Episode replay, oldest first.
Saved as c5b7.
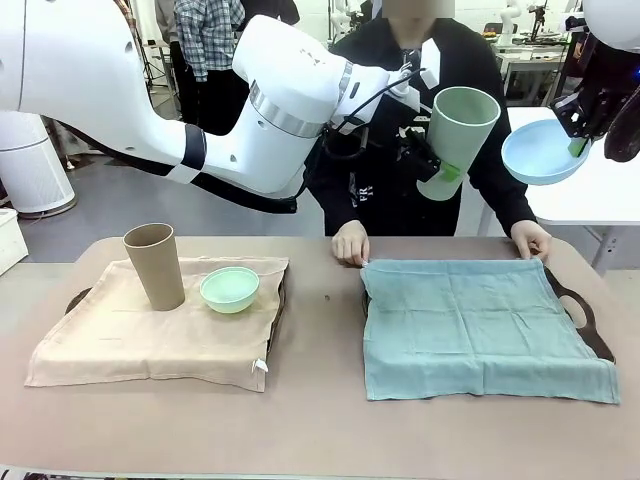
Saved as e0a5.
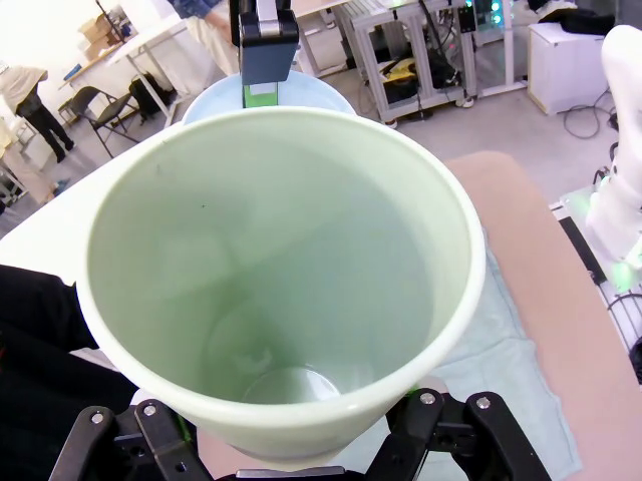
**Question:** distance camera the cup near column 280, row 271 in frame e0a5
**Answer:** 6.1 inches

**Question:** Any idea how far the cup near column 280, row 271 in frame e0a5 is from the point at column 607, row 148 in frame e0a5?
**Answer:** 83.6 inches

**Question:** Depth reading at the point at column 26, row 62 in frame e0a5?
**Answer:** 115.4 inches

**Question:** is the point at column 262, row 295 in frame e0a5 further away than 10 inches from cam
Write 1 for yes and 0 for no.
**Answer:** 0

